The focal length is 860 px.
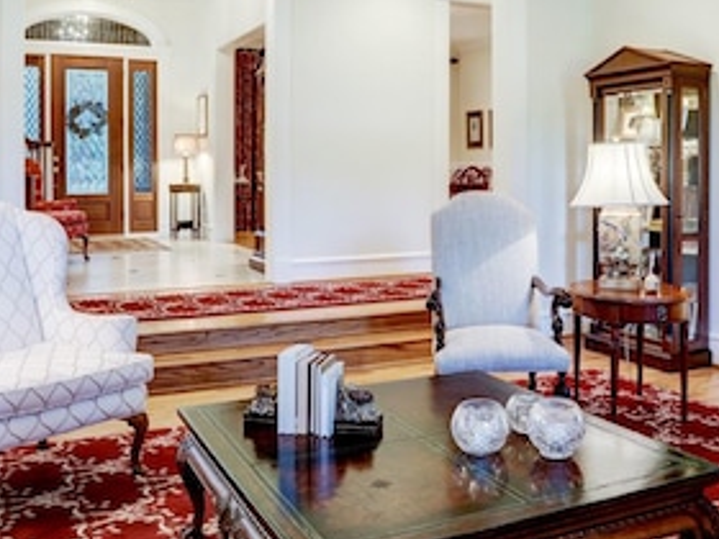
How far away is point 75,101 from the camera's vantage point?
1133cm

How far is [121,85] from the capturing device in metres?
11.4

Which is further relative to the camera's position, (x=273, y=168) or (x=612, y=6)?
(x=273, y=168)

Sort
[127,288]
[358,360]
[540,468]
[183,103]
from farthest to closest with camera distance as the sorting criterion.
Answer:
1. [183,103]
2. [127,288]
3. [358,360]
4. [540,468]

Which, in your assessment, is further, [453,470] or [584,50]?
[584,50]

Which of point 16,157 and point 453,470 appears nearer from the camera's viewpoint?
point 453,470

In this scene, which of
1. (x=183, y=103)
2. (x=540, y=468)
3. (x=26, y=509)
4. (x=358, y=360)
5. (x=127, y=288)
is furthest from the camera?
(x=183, y=103)

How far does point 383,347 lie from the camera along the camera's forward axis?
17.2ft

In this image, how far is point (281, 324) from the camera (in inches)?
206

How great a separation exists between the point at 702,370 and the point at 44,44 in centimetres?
921

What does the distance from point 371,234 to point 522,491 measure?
516 cm

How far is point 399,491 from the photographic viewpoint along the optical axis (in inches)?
81.0

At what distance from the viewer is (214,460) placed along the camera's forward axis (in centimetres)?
239

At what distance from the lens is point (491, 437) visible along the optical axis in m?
2.26

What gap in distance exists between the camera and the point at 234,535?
226 centimetres

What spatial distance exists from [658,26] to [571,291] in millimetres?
2196

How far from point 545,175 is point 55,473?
355 cm

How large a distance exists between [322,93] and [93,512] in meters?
4.31

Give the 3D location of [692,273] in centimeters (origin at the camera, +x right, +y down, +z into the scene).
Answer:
(199, 2, 503)

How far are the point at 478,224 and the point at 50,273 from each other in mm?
1949

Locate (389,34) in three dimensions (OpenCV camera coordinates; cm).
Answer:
(25, -196, 700)

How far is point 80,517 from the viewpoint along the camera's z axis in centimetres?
311

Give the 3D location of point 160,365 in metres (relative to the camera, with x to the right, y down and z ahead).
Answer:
(-1.04, 0.49, 4.79)
